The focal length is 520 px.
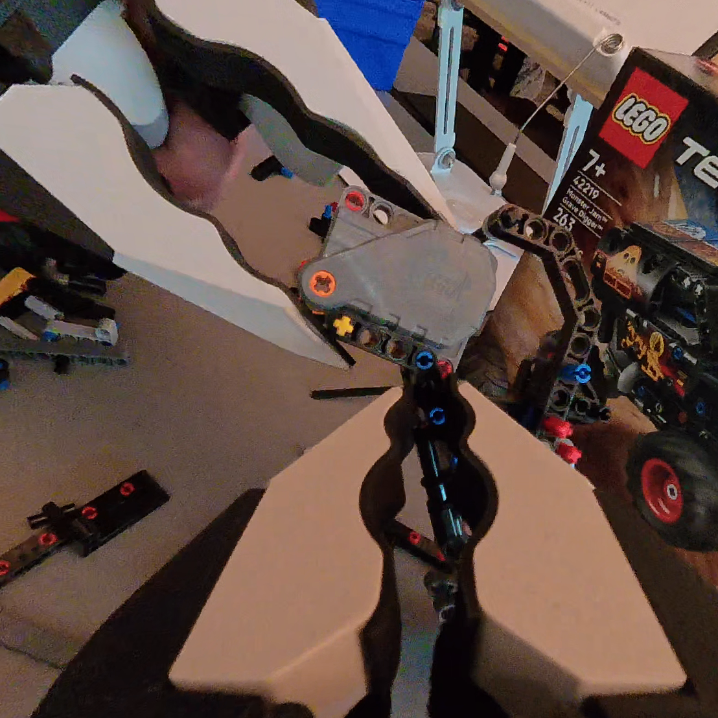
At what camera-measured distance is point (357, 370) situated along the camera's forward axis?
0.324m

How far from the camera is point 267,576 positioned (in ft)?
0.247

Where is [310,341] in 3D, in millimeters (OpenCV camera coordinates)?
(-11, -3, 149)

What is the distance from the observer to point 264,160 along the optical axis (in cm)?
48.1

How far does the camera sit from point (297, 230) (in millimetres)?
416

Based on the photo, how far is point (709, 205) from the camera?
21.8 cm

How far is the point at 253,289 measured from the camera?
5.69 inches

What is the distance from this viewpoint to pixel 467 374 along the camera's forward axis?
0.273 metres

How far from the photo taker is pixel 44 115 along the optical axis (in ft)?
0.482

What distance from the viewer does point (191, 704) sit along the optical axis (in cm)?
5.8

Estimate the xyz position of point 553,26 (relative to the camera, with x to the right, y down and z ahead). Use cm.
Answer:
(11.9, -19.1, 32.7)
